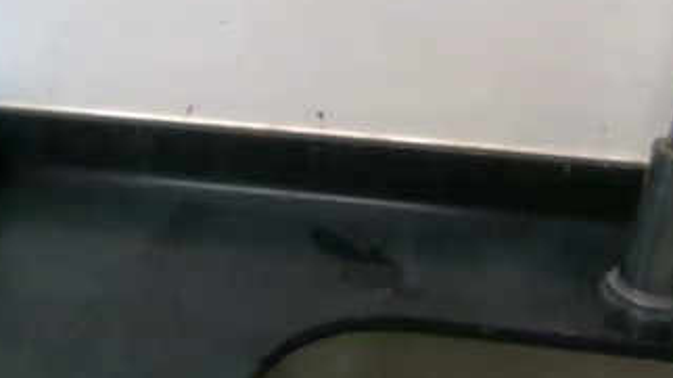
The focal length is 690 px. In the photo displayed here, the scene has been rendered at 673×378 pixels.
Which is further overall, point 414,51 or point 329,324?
point 414,51

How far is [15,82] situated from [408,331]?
0.365m

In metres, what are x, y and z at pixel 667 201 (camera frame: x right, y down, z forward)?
(0.182, 0.007, 0.375)

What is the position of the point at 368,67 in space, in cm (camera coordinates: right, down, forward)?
(2.3, -8.6, 48.9)

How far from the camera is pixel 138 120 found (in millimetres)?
521

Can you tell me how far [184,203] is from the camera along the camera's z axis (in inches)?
19.97

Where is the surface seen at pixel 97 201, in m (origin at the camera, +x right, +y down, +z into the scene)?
(-0.178, 0.009, 0.507)

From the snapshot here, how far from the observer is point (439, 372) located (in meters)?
0.393

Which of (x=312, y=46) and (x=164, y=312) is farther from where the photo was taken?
(x=312, y=46)

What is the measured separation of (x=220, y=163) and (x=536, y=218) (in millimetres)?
237

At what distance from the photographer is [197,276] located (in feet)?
1.391

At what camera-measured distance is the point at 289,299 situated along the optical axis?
1.331 ft

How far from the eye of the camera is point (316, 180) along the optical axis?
51.4 cm

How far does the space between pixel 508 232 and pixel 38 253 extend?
316mm

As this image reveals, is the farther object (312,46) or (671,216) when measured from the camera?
(312,46)

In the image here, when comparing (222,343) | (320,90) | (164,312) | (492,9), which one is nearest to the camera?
(222,343)

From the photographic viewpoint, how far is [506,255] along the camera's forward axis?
1.488 ft

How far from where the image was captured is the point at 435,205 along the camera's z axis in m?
0.507

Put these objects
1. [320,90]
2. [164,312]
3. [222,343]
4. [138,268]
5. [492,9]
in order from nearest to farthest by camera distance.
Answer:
1. [222,343]
2. [164,312]
3. [138,268]
4. [492,9]
5. [320,90]

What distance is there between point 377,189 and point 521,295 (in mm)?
142

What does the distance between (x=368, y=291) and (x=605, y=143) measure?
0.210 metres

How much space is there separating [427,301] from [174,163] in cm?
23.1

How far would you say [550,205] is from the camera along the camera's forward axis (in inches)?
19.44
